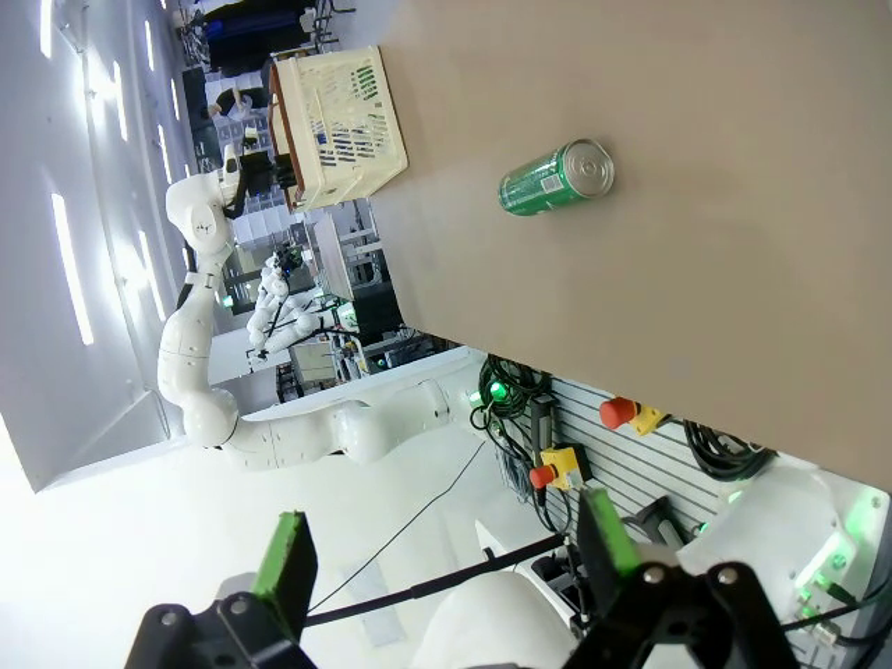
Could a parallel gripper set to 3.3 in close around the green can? Yes
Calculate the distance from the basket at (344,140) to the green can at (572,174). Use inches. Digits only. 22.6
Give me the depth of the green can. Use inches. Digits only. 15.4
